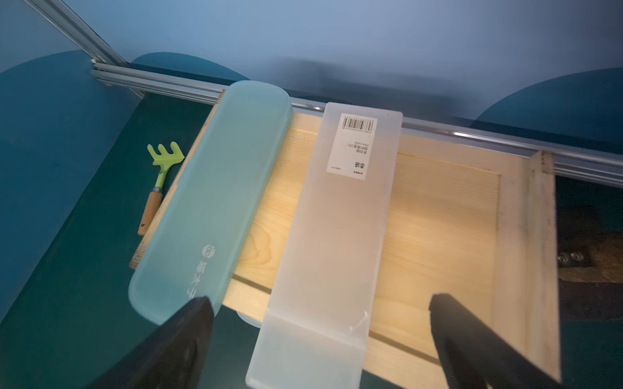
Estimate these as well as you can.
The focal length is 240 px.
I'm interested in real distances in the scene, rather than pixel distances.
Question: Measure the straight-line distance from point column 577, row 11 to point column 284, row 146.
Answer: 30.3cm

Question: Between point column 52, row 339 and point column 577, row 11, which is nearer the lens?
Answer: point column 577, row 11

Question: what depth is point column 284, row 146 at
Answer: 23.5cm

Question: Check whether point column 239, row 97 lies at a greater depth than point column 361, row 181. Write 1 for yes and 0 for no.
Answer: 1

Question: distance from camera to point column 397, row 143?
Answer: 19.8cm

